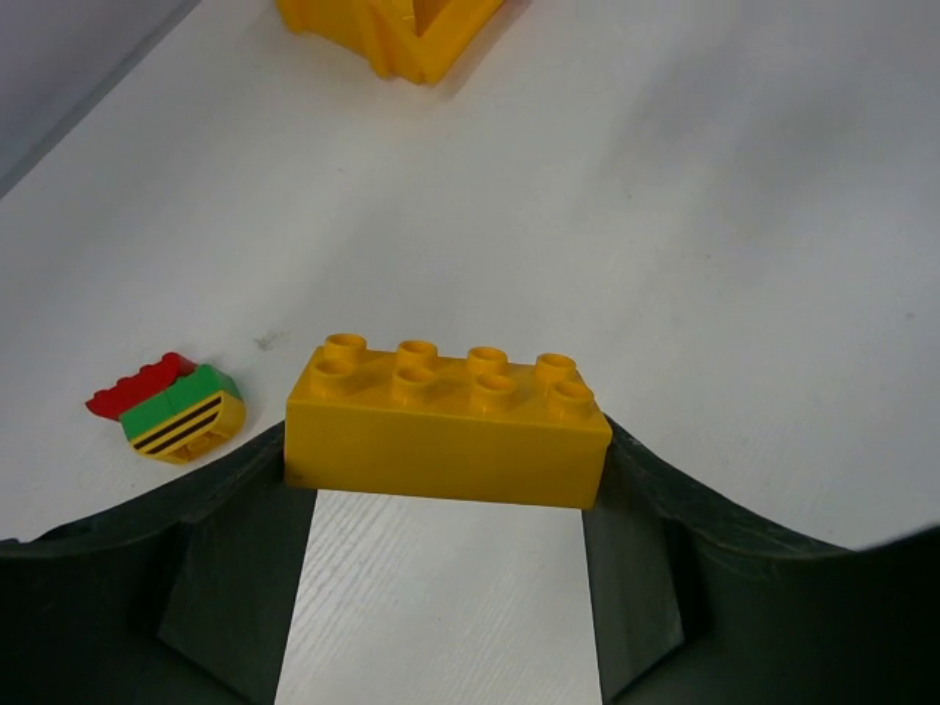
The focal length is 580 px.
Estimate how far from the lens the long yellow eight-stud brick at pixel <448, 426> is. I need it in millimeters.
108 millimetres
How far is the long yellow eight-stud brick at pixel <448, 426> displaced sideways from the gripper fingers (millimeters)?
3 millimetres right
